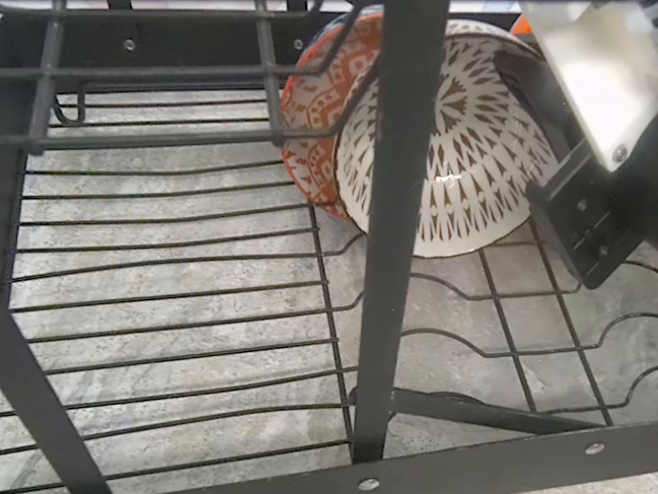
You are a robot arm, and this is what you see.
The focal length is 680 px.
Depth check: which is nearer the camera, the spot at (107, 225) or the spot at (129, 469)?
spot at (129, 469)

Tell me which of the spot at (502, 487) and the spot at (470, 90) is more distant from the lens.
spot at (470, 90)

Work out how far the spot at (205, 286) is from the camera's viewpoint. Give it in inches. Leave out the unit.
15.2

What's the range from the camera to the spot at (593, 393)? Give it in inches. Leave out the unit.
13.5

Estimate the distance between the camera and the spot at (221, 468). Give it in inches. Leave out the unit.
12.5

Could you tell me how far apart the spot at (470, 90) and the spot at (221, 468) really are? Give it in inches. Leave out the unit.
8.2

